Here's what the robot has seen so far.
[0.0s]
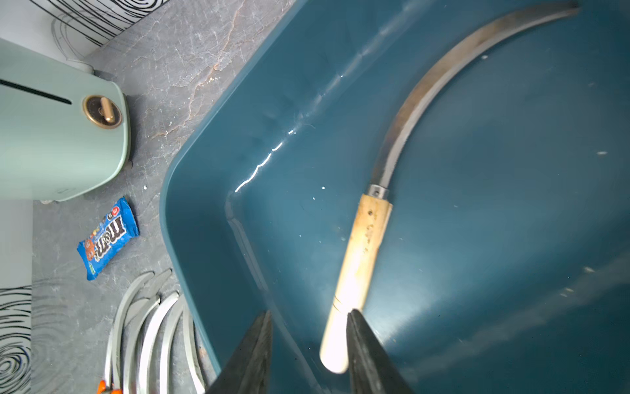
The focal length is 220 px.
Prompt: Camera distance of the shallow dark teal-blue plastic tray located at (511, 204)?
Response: About 14.5 cm.

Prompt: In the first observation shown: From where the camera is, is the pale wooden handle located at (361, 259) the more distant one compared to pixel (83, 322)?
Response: No.

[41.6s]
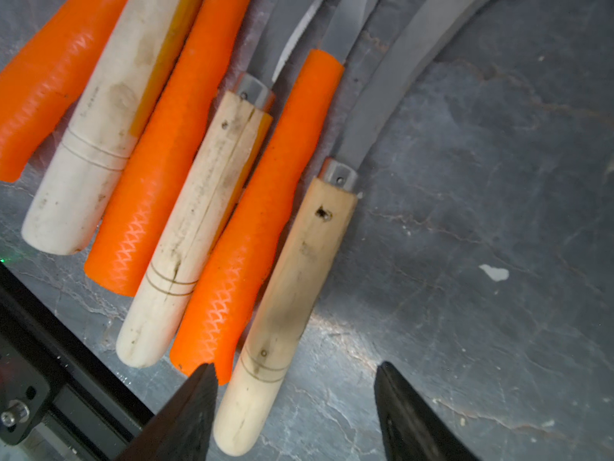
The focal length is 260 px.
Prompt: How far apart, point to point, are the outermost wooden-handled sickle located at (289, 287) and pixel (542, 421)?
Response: About 12.9 cm.

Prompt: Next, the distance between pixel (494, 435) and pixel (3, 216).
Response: About 28.9 cm.

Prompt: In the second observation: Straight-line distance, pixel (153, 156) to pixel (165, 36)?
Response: About 4.3 cm.

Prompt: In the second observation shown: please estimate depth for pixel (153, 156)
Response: About 10.8 cm.

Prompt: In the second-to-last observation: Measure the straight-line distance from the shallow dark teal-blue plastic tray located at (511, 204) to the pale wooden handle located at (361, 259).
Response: About 10.4 cm.

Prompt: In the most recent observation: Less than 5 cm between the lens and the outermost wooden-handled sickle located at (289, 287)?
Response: No.

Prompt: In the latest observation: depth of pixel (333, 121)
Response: About 11.2 cm.

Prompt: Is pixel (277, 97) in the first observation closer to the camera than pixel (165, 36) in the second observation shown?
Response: No.

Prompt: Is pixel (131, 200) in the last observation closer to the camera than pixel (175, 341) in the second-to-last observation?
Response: Yes.

